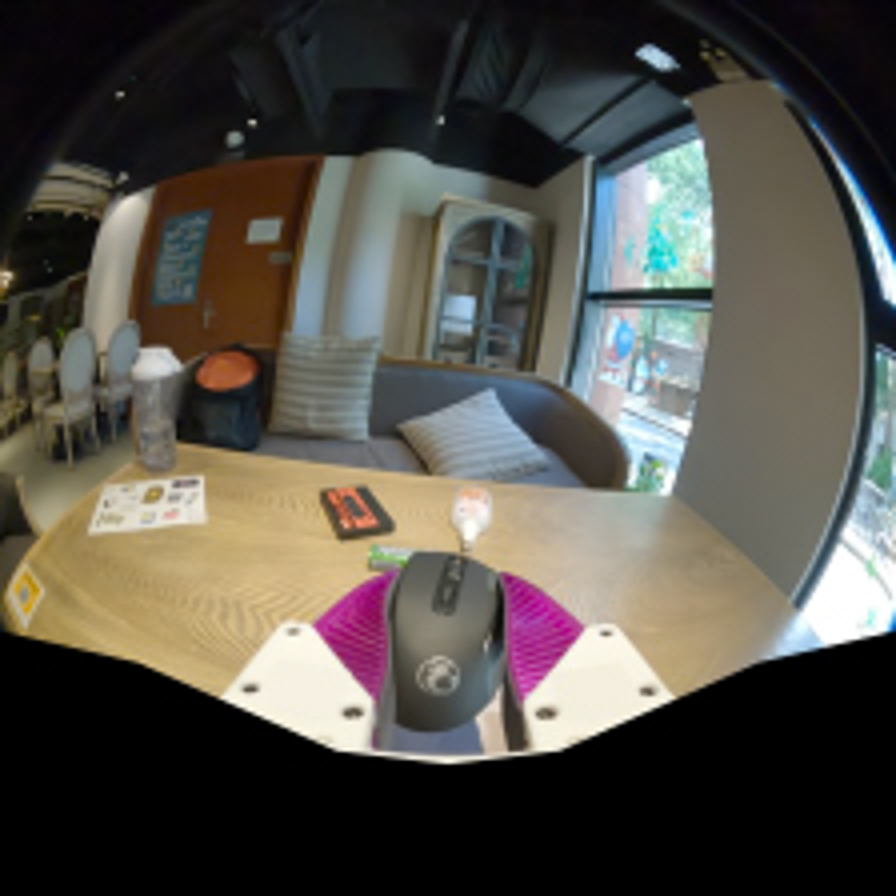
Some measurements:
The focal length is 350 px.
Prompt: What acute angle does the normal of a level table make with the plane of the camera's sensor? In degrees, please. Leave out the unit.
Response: 19

